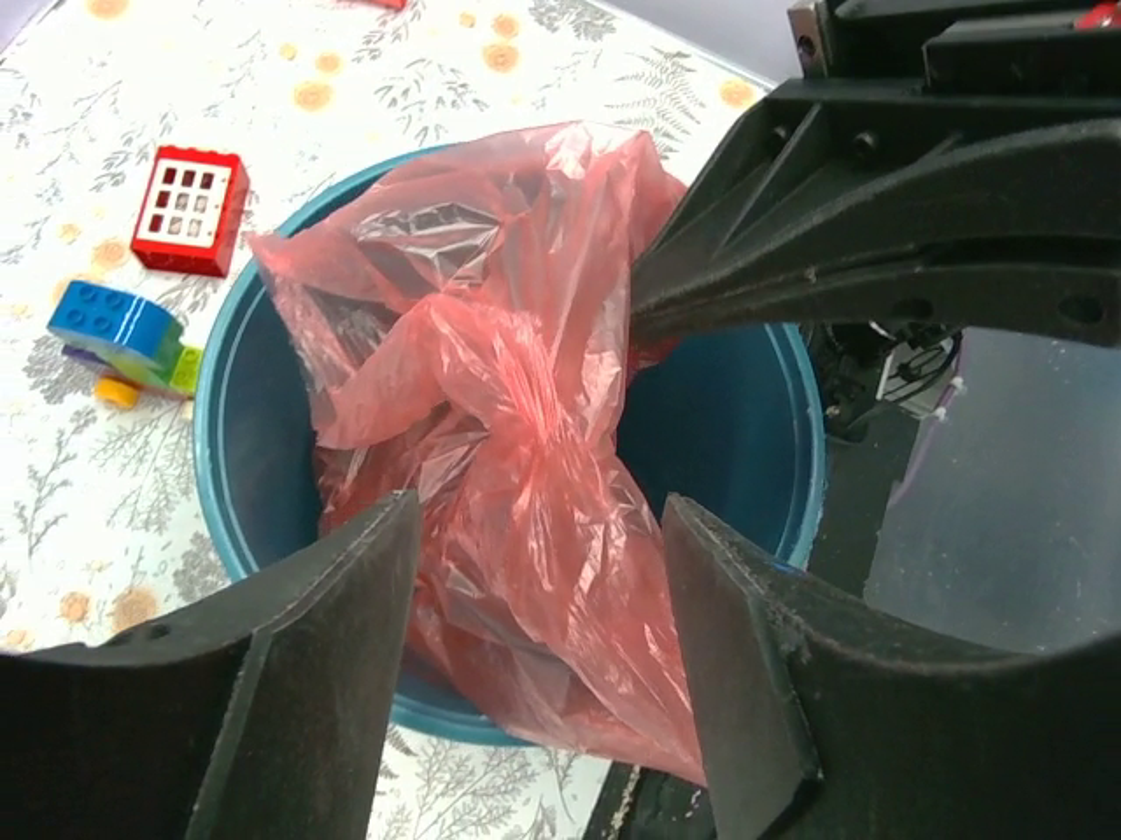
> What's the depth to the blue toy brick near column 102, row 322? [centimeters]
40.0 cm, roughly.
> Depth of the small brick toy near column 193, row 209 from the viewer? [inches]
21.0 in.
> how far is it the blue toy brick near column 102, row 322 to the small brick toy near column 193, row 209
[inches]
Around 6.8 in.
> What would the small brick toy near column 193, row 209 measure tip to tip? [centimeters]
Roughly 10.1 cm.
